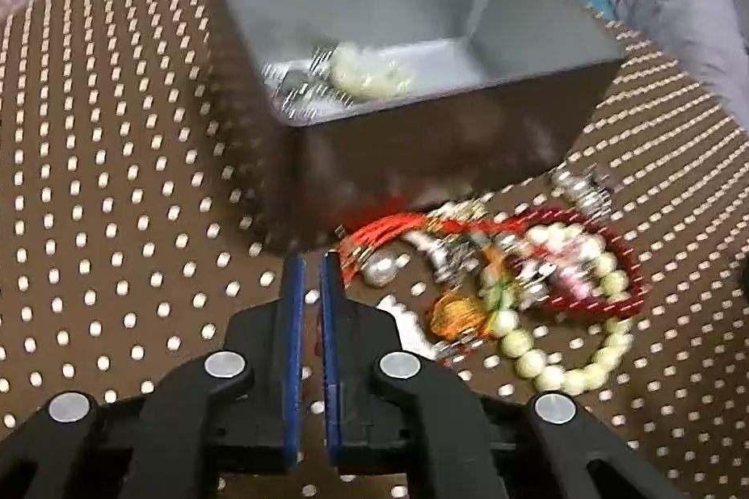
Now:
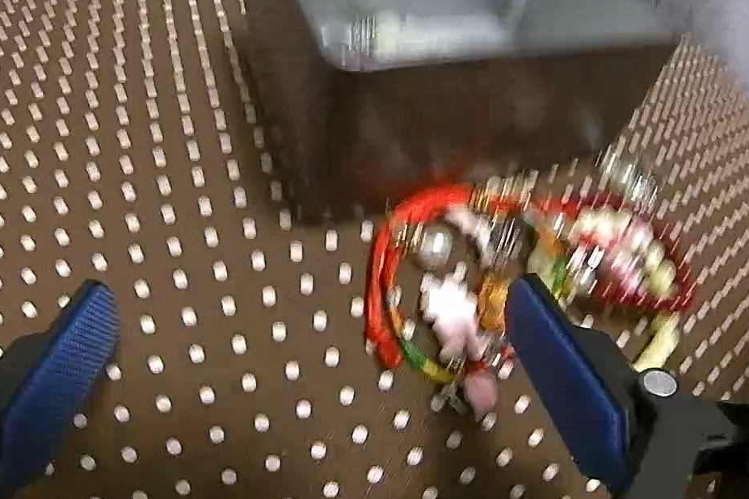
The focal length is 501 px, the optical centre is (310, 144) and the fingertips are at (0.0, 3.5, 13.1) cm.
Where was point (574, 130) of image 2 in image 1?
[527, 145]
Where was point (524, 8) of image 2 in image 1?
[477, 30]
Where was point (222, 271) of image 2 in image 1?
[200, 299]
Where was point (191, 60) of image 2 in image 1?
[159, 94]
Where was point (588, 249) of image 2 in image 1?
[539, 262]
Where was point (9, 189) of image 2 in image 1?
out of view
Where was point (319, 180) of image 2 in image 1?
[283, 216]
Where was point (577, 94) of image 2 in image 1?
[528, 114]
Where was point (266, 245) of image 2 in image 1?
[238, 273]
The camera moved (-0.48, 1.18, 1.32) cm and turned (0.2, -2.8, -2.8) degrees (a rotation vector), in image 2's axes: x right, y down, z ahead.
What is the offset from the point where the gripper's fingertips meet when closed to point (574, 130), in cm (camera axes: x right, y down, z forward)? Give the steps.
Same point in image 1: (527, 145)
Lens distortion: too large to triangulate
Depth ≈ 16.1 cm
Right of the camera ≈ 9.4 cm
Down from the camera ≈ -0.5 cm
From the fingertips = (right, down, depth) - fingertips = (9.4, -0.5, 16.1) - (0.0, 3.5, 13.1) = (9.4, -4.0, 3.0) cm
Between the fingers? no
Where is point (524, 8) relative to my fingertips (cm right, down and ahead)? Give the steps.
Same point in image 1: (477, 30)
Lens distortion: too large to triangulate
Depth ≈ 22.8 cm
Right of the camera ≈ 10.7 cm
Down from the camera ≈ -6.8 cm
From the fingertips = (right, down, depth) - fingertips = (10.7, -6.8, 22.8) - (0.0, 3.5, 13.1) = (10.7, -10.3, 9.7) cm
Between the fingers? no
